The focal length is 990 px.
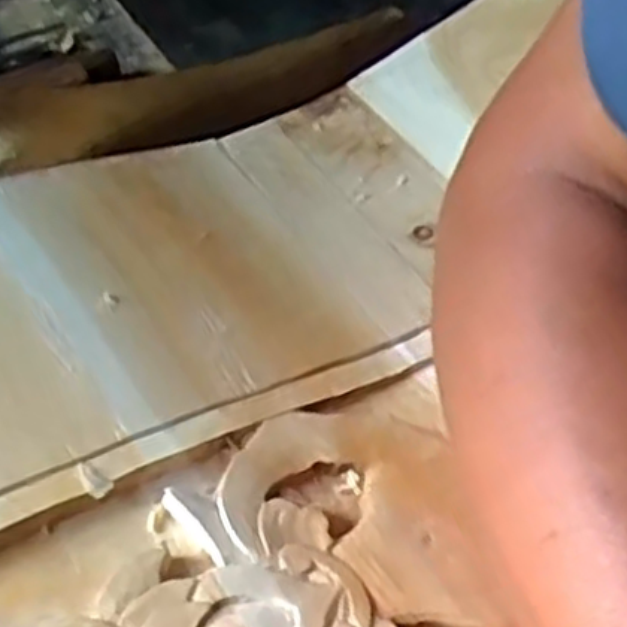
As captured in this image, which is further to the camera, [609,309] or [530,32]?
[530,32]

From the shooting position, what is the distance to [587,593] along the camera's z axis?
217 mm

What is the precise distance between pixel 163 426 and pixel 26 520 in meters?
0.052

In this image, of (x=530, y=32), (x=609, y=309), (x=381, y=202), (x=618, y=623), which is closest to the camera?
(x=618, y=623)

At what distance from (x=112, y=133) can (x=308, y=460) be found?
0.599ft

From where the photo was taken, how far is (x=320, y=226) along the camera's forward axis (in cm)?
39.7

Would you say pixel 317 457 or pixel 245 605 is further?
pixel 317 457

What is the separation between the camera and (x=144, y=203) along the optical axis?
0.375 meters

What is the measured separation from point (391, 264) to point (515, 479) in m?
0.156

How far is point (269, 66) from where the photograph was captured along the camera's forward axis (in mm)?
472

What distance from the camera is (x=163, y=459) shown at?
29.0 centimetres

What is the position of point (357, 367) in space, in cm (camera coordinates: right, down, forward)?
(1.5, 1.9, 34.2)

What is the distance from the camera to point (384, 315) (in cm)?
36.6

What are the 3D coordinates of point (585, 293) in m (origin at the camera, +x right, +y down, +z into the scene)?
(0.068, -0.005, 0.259)

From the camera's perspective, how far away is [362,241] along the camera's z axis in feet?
1.276

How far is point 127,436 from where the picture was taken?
0.293 m

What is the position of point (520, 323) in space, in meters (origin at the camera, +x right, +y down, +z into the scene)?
(0.053, 0.003, 0.265)

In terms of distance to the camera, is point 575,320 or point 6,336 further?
point 6,336

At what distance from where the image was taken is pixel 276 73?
0.475 meters

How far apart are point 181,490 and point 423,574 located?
0.074 meters

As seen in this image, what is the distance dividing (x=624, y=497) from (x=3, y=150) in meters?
0.277

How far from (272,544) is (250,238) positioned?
139 millimetres

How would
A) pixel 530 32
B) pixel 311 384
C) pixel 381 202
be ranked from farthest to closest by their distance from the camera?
1. pixel 530 32
2. pixel 381 202
3. pixel 311 384
